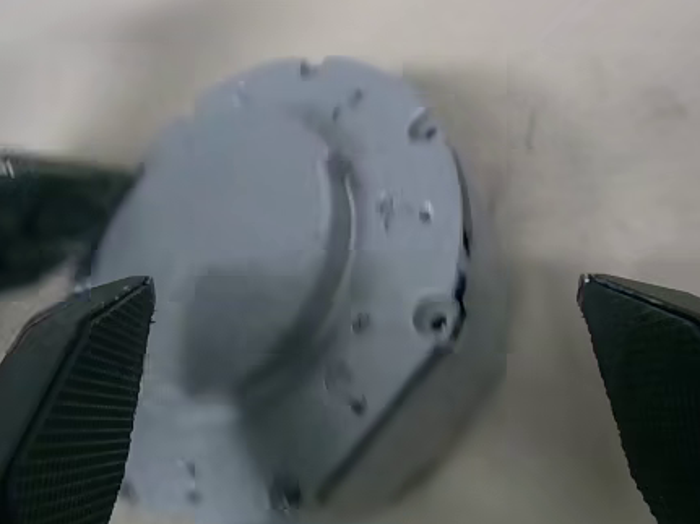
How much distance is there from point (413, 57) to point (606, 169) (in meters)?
0.058

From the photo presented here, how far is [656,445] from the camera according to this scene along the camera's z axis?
0.085 meters

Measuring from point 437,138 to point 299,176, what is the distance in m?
0.024

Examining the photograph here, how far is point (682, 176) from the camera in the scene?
123 millimetres

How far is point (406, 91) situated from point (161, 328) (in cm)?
6.1

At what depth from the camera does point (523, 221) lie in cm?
13.3

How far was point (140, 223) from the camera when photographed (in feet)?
0.423

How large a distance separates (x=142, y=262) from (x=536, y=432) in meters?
0.079

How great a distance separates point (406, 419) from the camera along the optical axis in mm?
101

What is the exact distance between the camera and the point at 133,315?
0.086m

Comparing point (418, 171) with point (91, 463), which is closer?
point (91, 463)

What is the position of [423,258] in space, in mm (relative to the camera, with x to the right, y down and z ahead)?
(11, -1, 100)

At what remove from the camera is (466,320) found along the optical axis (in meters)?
0.100

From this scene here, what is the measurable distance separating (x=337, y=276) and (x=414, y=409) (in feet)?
0.078

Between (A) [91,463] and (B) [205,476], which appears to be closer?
(A) [91,463]

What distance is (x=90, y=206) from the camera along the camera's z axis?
0.130 metres

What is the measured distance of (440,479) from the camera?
0.120 meters

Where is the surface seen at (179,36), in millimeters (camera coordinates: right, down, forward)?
(-59, -78, 212)

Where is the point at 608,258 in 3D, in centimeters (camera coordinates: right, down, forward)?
(4.7, -0.1, 12.2)

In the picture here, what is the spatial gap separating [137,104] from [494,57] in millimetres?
121
